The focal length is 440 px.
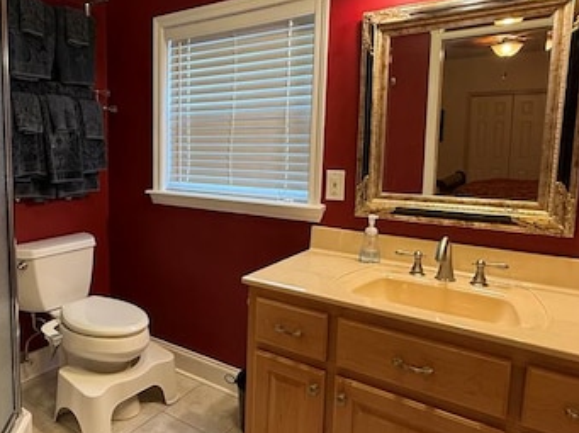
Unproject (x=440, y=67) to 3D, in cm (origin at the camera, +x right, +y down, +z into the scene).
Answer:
(52, -54, 164)

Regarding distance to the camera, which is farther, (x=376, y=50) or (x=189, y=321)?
(x=189, y=321)

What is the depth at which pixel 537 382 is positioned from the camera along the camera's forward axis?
1126 mm

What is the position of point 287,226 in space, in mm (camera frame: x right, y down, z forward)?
(-26, 41, 1971)

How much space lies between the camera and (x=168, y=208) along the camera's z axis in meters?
2.28

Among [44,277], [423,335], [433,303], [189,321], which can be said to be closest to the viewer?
[423,335]

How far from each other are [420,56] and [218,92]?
36.8 inches

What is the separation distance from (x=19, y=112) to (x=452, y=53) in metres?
1.79

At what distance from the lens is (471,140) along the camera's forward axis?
1.64 m

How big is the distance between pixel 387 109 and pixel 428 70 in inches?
7.4

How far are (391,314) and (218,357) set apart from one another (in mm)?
1276

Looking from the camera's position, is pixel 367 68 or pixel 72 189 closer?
pixel 367 68

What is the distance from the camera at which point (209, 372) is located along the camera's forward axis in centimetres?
227

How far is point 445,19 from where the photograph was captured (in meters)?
1.59

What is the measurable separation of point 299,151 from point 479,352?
107 centimetres

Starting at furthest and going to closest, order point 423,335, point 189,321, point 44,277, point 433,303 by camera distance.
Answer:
point 189,321 → point 44,277 → point 433,303 → point 423,335

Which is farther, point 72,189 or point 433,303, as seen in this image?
point 72,189

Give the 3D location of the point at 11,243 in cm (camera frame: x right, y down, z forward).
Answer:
(-117, 11, 167)

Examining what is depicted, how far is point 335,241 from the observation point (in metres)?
1.85

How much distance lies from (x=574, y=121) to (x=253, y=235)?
1239 mm

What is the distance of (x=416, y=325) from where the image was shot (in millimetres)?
1228

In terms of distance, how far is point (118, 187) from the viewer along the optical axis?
7.99 feet

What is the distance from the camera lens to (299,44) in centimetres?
188
